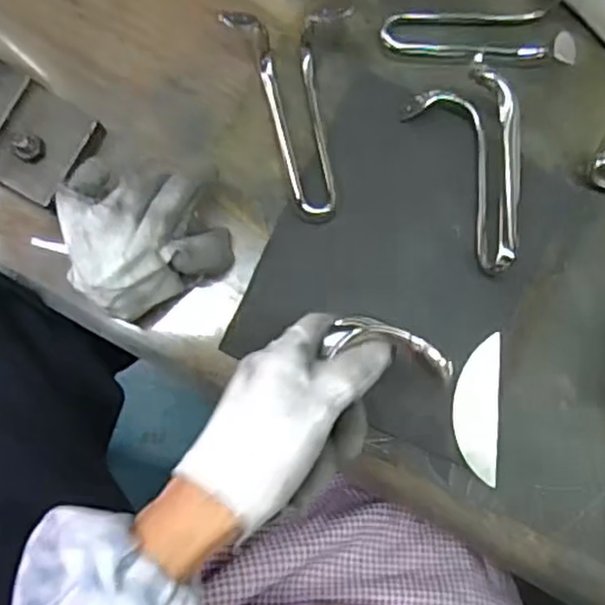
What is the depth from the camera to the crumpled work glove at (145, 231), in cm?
40.2
